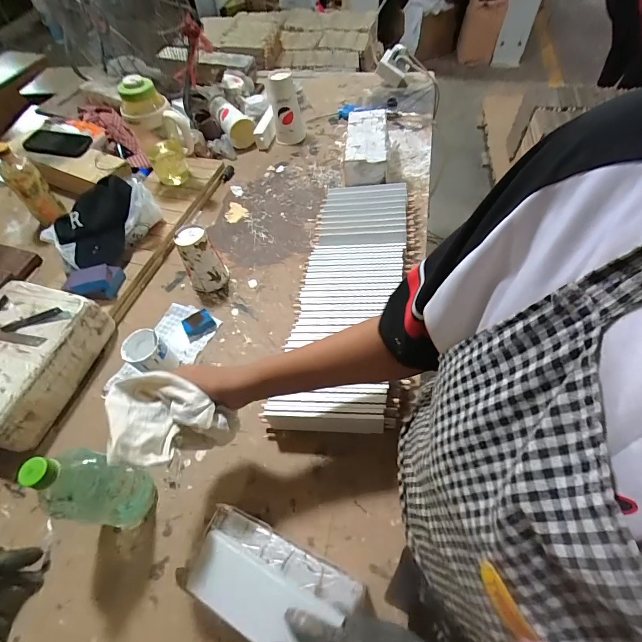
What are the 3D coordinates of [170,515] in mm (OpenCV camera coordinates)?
(-221, 286, 538)

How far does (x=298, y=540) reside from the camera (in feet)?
1.625

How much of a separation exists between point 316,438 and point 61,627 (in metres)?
0.402

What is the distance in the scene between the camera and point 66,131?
1.091m

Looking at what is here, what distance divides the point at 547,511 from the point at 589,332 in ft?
0.305

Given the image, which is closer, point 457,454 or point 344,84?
point 457,454

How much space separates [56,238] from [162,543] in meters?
0.669

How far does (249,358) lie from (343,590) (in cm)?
38.9

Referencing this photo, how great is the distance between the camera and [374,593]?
1.490ft

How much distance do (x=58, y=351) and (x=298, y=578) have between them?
0.533 metres

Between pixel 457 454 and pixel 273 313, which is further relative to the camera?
pixel 273 313

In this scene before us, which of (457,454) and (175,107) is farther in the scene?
(175,107)

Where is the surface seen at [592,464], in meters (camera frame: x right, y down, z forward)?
(0.125, 0.066, 0.168)

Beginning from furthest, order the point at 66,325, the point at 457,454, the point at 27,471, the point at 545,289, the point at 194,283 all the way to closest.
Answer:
1. the point at 194,283
2. the point at 66,325
3. the point at 27,471
4. the point at 457,454
5. the point at 545,289

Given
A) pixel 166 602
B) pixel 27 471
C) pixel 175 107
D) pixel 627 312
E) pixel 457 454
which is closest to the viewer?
pixel 627 312

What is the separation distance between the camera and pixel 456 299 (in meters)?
0.293

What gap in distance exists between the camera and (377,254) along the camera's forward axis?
27.89 inches

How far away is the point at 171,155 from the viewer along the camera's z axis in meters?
0.978

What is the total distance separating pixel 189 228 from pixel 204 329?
201mm

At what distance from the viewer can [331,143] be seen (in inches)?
43.77

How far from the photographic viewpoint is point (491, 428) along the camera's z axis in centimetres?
23.3

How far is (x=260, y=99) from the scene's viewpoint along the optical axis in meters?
1.231

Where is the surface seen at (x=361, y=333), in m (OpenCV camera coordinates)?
(0.050, 0.015, 0.456)
